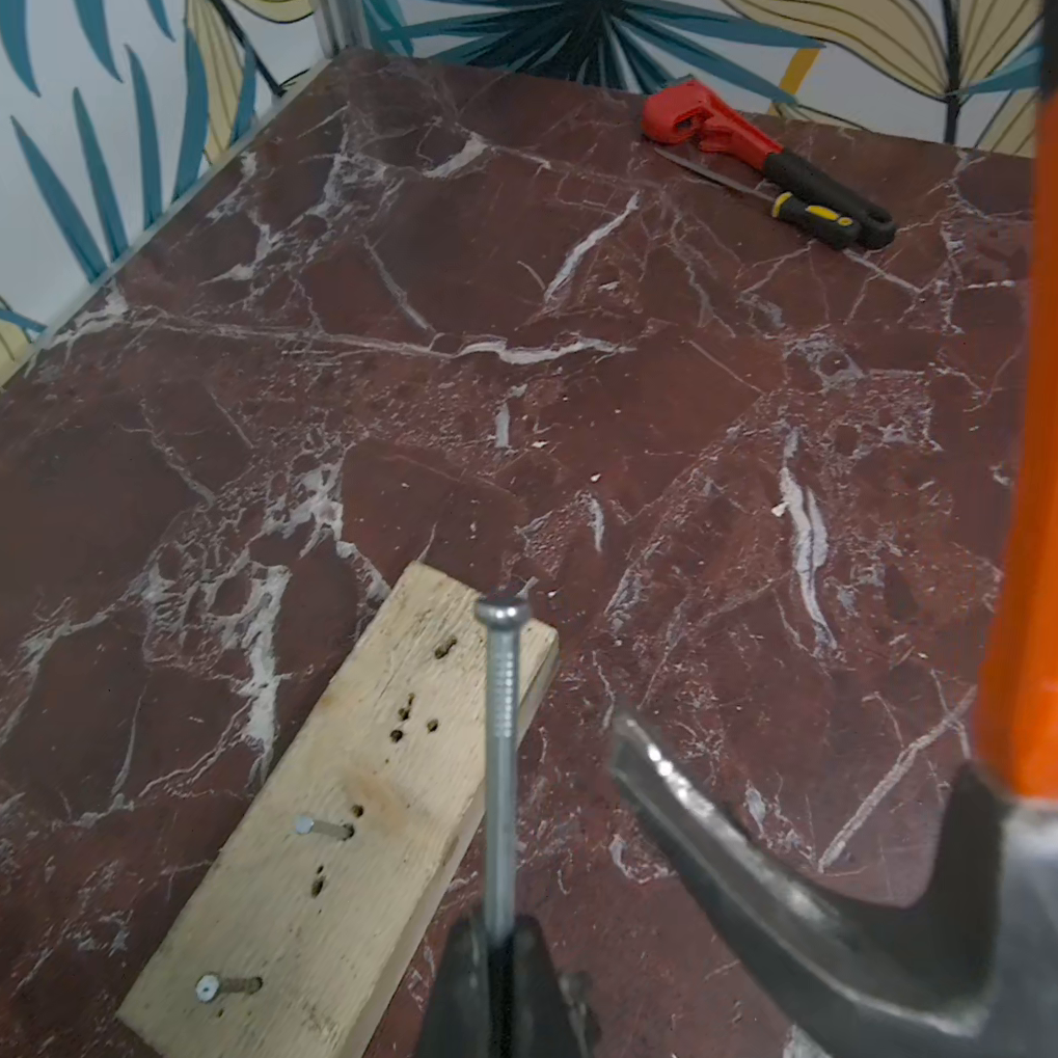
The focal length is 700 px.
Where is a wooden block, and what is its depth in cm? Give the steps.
Pixel: (312, 912)
Endpoints: (256, 797), (433, 912)
Size in pixels = sqrt((433 - 256)^2 + (912 - 797)^2) = 211 px
Physical size ≈ 8.3 cm
Distance from the camera = focal length * physical size / size in pixels = 700 * 8.3 / 211 = 27.5 cm
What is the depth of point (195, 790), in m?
0.332
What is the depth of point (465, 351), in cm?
46.2
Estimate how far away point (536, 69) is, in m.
0.664
